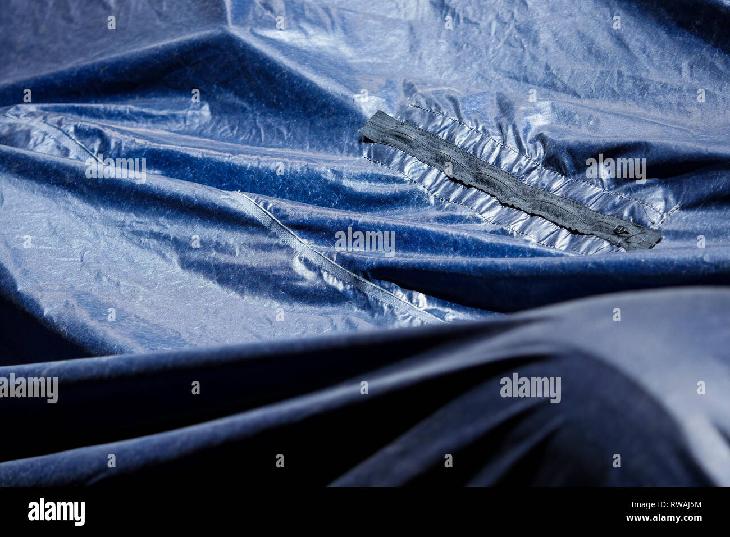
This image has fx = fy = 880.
How long would the zipper tape @ column 506, row 185 be if I held it up to a ruler?
1: 20 centimeters
2: 38 centimeters
3: 5 centimeters
4: 10 centimeters
Answer:
1
Give me the range from the camera to the zipper tape @ column 506, row 185.
1: 118 centimeters
2: 82 centimeters
3: 39 centimeters
4: 57 centimeters
Answer:
4
